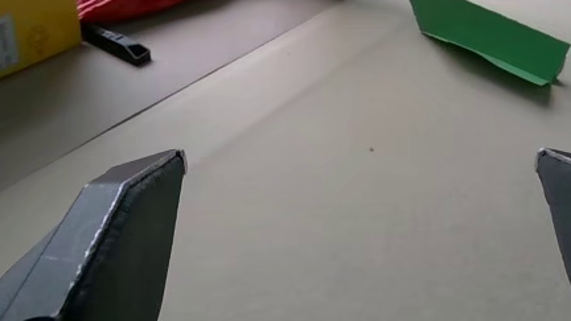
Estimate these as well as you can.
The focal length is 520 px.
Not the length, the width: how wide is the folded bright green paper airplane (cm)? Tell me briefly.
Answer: The folded bright green paper airplane is roughly 3.1 cm across.
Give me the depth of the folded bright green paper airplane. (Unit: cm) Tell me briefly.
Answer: The folded bright green paper airplane lies at roughly 37.4 cm from the camera.
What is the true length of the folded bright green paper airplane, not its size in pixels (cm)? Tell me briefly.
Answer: Along its longest axis, the folded bright green paper airplane measures 11.8 cm.
